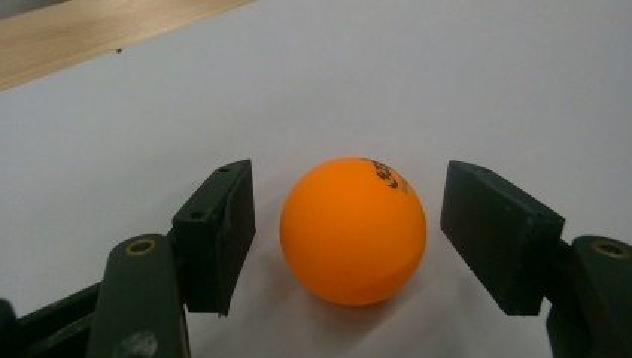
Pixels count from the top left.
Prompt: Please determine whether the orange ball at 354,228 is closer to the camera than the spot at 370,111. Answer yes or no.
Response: yes

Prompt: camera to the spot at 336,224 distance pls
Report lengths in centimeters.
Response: Approximately 8 centimeters.

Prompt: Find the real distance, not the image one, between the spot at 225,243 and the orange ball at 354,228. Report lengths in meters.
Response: It comes to 0.03 meters.

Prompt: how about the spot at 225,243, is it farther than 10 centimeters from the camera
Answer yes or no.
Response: no

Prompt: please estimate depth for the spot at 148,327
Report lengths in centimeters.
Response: Close to 5 centimeters.

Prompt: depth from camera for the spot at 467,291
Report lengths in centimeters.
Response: Approximately 11 centimeters.

